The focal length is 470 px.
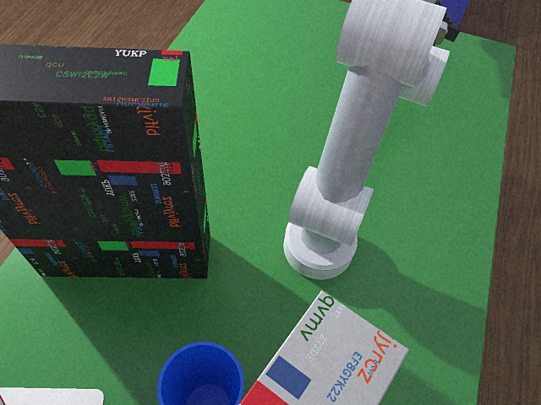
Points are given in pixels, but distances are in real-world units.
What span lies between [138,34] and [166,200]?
1.550 meters

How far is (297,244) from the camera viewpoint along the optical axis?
0.548 metres

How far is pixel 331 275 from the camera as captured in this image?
0.553 m

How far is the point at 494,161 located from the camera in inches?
26.77

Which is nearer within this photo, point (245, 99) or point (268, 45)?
point (245, 99)

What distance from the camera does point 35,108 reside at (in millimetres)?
318

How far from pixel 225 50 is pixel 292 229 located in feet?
1.242

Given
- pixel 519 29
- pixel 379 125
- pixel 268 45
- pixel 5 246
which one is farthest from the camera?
pixel 519 29

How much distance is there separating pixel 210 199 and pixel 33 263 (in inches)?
8.71

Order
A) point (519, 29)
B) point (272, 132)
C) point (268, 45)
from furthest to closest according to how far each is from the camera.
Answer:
point (519, 29)
point (268, 45)
point (272, 132)

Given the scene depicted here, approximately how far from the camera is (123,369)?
494 millimetres

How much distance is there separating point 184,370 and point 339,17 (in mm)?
677

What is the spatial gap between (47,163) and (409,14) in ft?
1.005

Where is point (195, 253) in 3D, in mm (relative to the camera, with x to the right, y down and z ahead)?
(-80, 55, 500)

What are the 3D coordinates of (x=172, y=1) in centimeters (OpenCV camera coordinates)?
(-39.8, -81.5, 189.0)

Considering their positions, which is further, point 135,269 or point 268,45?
point 268,45

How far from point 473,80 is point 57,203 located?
668mm

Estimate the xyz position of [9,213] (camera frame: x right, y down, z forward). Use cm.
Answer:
(-24.0, 1.0, 43.0)

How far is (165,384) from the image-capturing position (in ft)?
1.311

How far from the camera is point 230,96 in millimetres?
724

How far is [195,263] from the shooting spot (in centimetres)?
52.0

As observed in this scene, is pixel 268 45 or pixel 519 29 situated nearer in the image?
pixel 268 45

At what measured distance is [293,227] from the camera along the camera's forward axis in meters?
0.560
